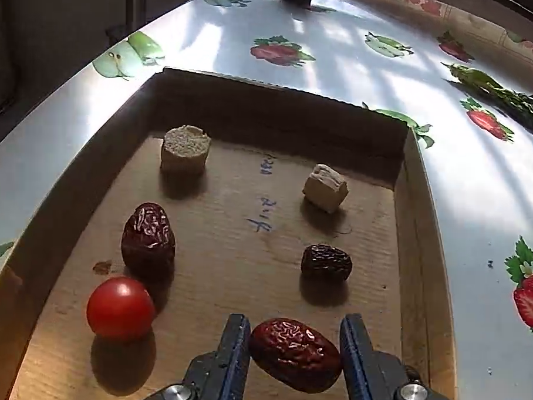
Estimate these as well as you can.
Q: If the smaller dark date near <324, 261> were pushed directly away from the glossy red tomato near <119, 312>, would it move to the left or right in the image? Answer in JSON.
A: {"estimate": "right"}
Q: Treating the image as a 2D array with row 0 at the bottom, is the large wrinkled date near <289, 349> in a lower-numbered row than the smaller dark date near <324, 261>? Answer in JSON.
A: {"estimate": "yes"}
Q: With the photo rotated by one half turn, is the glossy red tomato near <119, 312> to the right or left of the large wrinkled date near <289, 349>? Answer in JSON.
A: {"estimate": "right"}
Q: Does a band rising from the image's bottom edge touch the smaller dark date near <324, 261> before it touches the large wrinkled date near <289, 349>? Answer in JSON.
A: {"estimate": "no"}
